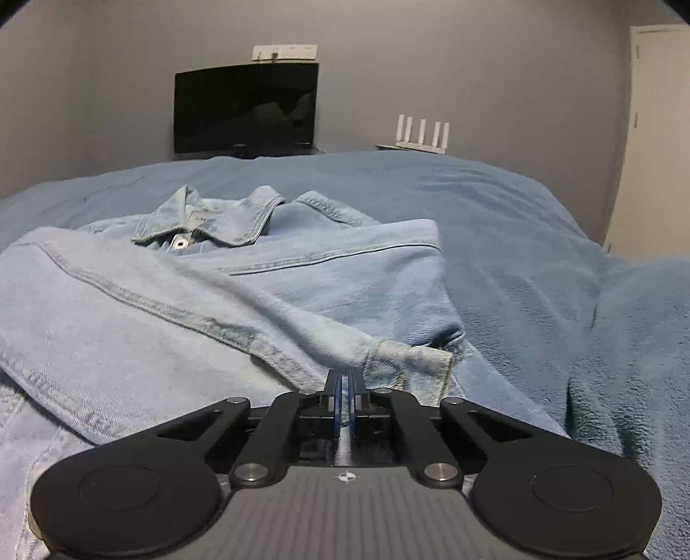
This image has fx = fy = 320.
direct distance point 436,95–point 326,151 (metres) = 0.73
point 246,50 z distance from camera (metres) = 1.46
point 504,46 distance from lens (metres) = 1.44
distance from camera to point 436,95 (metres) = 1.60
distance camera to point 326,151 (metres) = 1.73
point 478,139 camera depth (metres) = 1.71
